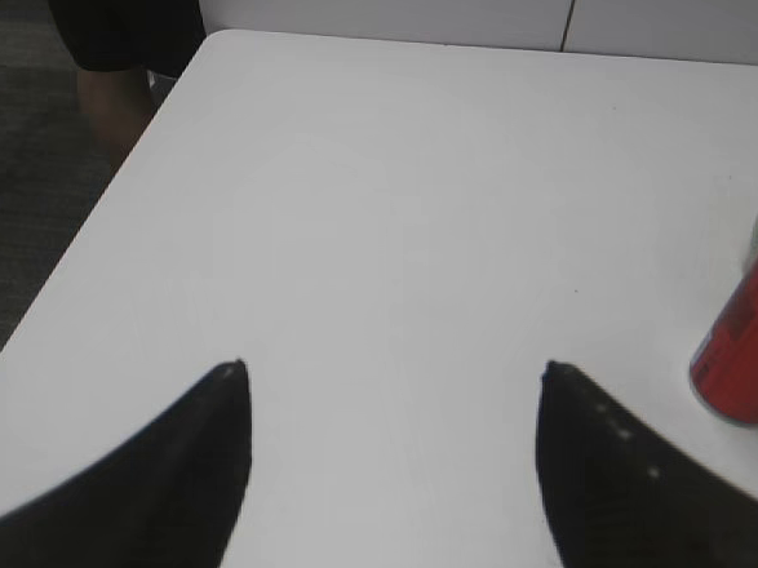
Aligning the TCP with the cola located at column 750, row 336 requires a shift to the right.
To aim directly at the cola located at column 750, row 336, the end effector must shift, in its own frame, down.
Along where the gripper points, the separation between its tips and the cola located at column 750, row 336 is 0.20 meters.
